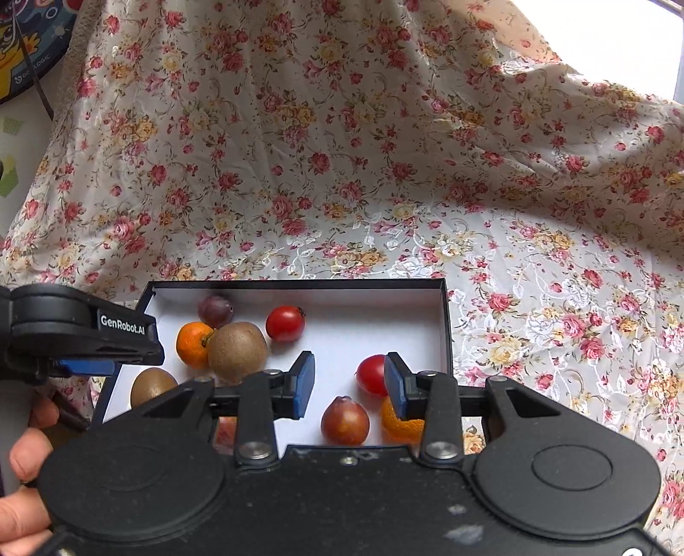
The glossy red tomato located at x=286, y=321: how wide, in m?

~0.035 metres

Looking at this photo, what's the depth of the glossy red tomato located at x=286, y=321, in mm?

~271 millimetres

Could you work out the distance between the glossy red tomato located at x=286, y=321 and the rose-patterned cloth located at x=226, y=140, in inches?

~9.6 inches

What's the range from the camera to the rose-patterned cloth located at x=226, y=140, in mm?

~347 millimetres

